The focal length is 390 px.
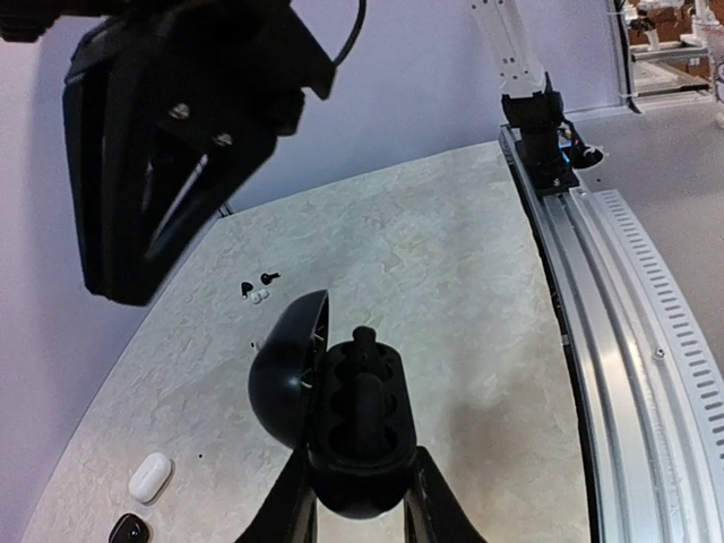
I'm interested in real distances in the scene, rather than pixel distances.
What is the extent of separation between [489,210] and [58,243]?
0.729 m

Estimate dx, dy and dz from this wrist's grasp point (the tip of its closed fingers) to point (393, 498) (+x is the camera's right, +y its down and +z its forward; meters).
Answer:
(0.007, -0.004, -0.023)

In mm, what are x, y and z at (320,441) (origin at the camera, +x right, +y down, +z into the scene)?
(-8, 37, 75)

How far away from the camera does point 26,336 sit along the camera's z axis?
0.460 m

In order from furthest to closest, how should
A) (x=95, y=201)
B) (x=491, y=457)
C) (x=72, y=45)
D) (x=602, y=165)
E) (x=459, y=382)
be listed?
(x=72, y=45) → (x=602, y=165) → (x=459, y=382) → (x=491, y=457) → (x=95, y=201)

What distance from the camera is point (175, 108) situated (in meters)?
0.098

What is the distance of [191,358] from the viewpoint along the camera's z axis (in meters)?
0.524

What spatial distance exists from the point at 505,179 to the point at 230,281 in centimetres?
49.8

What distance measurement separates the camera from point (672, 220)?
0.366 meters

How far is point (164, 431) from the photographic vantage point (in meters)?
0.419

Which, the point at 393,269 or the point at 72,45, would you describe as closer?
the point at 393,269

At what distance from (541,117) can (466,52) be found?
282 millimetres

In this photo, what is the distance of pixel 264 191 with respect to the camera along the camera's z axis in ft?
3.153

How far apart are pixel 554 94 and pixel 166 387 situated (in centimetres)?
69.3

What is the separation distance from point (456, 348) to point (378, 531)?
0.188m

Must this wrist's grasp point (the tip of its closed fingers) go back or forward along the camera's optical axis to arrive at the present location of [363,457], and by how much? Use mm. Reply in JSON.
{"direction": "back", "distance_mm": 21}

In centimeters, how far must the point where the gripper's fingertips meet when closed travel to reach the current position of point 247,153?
10.6

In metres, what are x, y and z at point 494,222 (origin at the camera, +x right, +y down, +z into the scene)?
(0.186, -0.061, 0.504)

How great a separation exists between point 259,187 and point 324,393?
930 millimetres

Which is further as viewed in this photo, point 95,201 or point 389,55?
point 389,55

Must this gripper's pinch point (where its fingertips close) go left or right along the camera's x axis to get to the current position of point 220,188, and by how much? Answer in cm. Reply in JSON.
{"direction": "left", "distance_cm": 4.9}

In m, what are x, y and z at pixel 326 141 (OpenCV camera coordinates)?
(-0.074, -0.283, 0.843)

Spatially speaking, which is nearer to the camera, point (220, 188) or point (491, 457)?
point (220, 188)

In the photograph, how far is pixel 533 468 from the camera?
0.245m

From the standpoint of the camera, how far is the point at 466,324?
38.7 cm

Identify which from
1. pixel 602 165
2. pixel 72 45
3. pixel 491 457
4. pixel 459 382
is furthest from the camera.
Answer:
pixel 72 45

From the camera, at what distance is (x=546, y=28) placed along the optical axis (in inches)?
23.06
